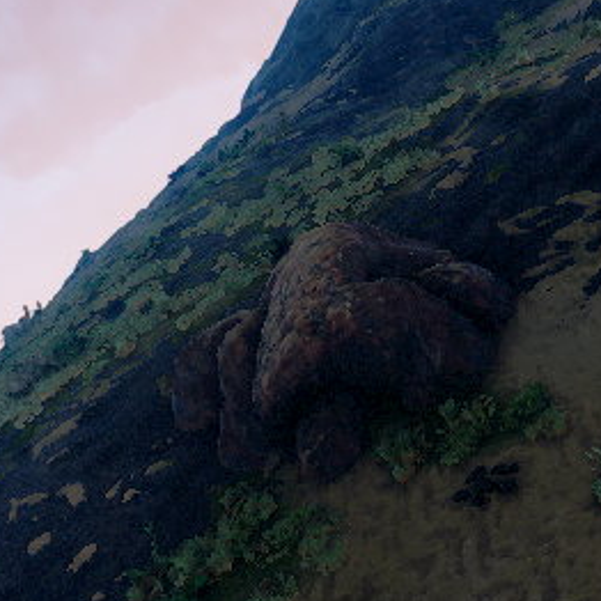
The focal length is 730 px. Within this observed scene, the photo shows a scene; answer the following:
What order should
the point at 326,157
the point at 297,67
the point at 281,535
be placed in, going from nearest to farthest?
1. the point at 281,535
2. the point at 326,157
3. the point at 297,67

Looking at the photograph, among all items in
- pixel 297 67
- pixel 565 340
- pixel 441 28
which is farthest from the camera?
pixel 297 67

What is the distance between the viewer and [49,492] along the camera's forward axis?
1372cm

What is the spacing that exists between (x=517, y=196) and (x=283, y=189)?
27.2ft

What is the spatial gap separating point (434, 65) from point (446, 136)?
403 inches

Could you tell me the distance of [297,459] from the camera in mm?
10905

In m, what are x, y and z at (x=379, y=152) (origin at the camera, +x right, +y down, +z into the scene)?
(1.96, -3.66, 17.58)

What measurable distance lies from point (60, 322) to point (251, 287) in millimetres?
8227

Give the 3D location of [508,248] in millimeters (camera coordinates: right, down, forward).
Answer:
(3363, -848, 11522)

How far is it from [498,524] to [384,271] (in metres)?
4.82

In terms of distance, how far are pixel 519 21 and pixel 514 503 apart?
19.4 metres

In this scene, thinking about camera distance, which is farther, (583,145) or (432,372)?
(583,145)

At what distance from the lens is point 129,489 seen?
41.3 feet

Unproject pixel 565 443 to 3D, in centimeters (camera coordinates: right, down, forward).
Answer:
(271, 142, 750)

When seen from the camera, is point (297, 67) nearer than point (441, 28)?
No

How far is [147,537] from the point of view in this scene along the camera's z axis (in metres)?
11.7

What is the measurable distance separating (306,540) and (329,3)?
3311 centimetres

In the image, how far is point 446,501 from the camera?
823 centimetres

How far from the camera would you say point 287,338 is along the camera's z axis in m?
10.7

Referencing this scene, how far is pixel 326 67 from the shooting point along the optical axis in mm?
32491

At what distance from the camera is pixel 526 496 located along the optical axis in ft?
23.8

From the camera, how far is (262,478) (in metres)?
11.1

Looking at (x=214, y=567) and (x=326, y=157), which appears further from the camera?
(x=326, y=157)
